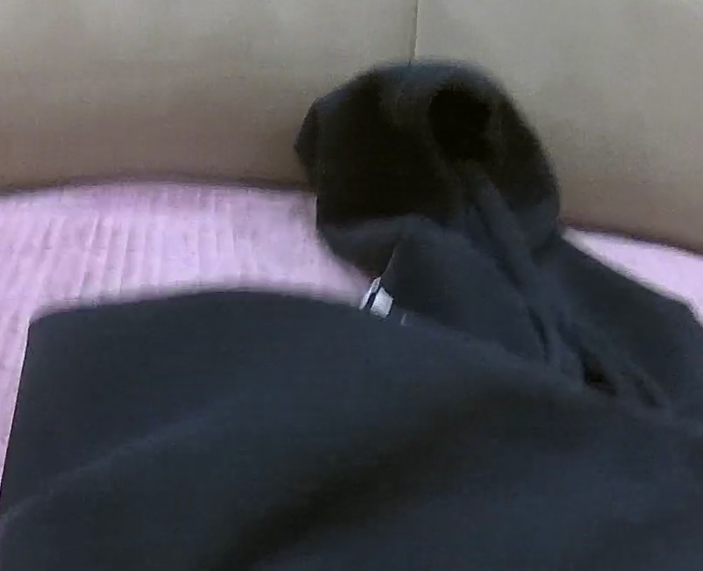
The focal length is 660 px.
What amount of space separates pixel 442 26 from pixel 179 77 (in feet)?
0.61

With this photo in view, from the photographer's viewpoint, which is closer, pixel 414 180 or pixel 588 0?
pixel 414 180

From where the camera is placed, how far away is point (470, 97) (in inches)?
14.65

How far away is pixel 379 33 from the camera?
441 millimetres

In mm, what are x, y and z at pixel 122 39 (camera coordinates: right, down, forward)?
(-146, -172, 403)

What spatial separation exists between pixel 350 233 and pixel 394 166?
0.05 metres

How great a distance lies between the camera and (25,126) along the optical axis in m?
0.41

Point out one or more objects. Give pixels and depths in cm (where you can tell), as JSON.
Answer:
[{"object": "dark navy hoodie", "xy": [383, 438]}, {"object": "padded beige leather headboard", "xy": [32, 43], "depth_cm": 38.7}]

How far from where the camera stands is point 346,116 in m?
0.38

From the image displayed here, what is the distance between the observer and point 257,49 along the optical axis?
1.399 ft

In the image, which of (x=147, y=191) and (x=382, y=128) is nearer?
(x=382, y=128)

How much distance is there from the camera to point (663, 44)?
1.616 feet

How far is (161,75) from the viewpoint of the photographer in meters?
0.42

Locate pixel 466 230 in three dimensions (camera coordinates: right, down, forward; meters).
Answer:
(0.070, -0.035, 0.398)

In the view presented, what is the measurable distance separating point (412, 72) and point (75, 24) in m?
0.22

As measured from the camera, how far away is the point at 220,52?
422 millimetres

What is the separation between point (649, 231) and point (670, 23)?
0.19 meters
